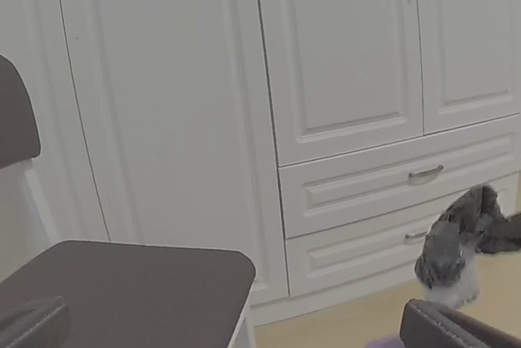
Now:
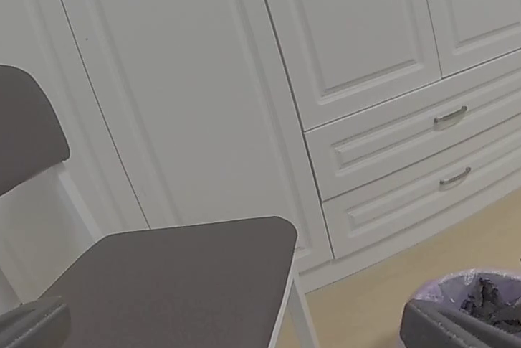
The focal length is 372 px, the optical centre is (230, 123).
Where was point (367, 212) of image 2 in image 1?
[329, 255]
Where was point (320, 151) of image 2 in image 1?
[292, 189]
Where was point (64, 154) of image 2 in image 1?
[35, 151]
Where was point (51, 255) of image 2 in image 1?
[5, 248]
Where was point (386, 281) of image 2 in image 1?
[337, 326]
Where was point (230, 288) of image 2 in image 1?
[179, 319]
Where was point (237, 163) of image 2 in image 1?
[207, 187]
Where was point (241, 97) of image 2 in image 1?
[221, 123]
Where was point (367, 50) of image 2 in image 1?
[355, 96]
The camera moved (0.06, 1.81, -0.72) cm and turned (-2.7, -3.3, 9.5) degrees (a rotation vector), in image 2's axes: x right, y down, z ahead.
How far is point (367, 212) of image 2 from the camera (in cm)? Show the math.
Match in image 1: (329, 255)
Lens distortion: too large to triangulate
Depth: about 90.8 cm
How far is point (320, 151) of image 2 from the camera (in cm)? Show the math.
Match in image 1: (292, 189)
Lens distortion: small
Without the rotation = (292, 189) rotated by (2.7, 3.3, -9.5) degrees = (322, 159)
Disparity in y = 159 - 151 = 8 px, too small to triangulate
Depth: about 85.0 cm
